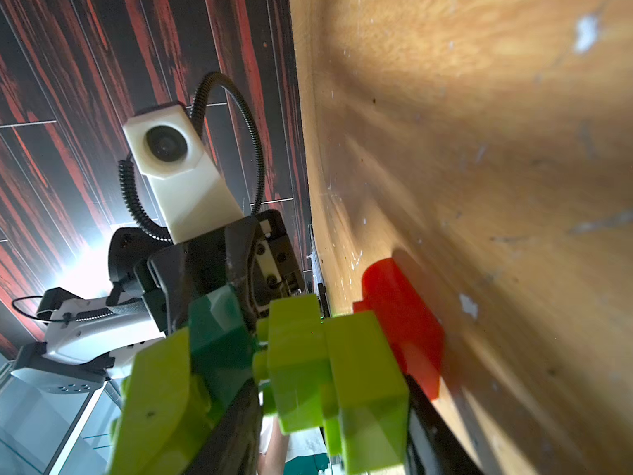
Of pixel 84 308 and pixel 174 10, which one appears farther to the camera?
pixel 174 10

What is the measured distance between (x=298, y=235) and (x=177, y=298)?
2.233ft

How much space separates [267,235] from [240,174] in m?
0.558

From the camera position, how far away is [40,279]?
792 millimetres

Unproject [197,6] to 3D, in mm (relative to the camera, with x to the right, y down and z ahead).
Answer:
(-231, -419, 540)

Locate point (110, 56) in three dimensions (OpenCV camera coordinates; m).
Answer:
(-0.413, -0.340, 0.563)

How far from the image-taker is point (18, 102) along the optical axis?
1.900ft

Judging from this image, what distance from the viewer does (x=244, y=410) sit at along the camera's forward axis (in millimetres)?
83

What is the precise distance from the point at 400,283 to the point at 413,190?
0.118 feet

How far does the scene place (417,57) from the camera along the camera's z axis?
0.260 feet

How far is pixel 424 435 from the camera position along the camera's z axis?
72 millimetres

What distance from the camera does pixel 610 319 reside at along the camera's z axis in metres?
0.038

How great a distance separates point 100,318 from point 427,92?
0.367 m

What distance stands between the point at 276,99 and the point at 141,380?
2.114 feet

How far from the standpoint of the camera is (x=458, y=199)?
0.069 meters

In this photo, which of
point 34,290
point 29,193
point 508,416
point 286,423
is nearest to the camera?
point 508,416

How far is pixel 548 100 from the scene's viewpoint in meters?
0.043

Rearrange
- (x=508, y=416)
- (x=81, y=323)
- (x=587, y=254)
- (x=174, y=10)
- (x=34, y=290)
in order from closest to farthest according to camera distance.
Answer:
(x=587, y=254) < (x=508, y=416) < (x=81, y=323) < (x=174, y=10) < (x=34, y=290)

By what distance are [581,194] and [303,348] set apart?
0.246ft

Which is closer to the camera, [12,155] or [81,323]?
[81,323]

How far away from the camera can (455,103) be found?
0.212ft

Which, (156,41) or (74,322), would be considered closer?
(74,322)

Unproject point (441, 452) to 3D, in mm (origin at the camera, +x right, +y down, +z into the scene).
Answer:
(29, 47, 65)
